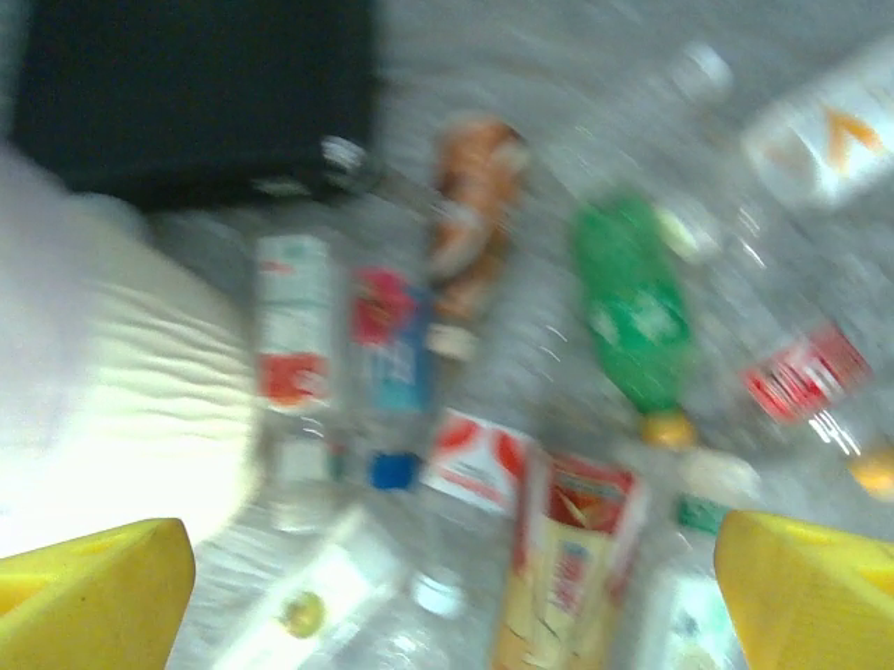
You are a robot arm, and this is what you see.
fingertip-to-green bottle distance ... 266 millimetres
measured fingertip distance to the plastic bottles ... 269 millimetres
